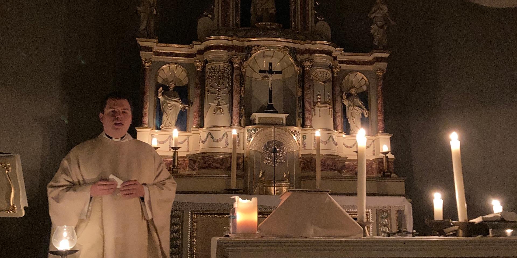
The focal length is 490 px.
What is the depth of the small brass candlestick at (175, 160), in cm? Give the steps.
Opposite edges: (175, 146), (175, 173)
Real span ≈ 36.2 cm
Span in the image = 173 - 146 = 27 px
Distance from the camera = focal length × real span / span in the image = 490 × 36.2 / 27 = 657.0 cm
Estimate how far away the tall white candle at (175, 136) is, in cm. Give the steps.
Opposite edges: (175, 128), (175, 146)
Real span ≈ 24.7 cm
Span in the image = 146 - 128 = 18 px
Distance from the camera = focal length × real span / span in the image = 490 × 24.7 / 18 = 672.4 cm
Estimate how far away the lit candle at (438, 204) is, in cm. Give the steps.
Opposite edges: (438, 192), (438, 220)
Real span ≈ 15.9 cm
Span in the image = 220 - 192 = 28 px
Distance from the camera = focal length × real span / span in the image = 490 × 15.9 / 28 = 278.2 cm
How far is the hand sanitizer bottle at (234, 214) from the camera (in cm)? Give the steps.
Opposite edges: (234, 196), (232, 233)
Real span ≈ 18.0 cm
Span in the image = √((234 - 232)² + (233 - 196)²) = 37 px
Distance from the camera = focal length × real span / span in the image = 490 × 18.0 / 37 = 238.4 cm
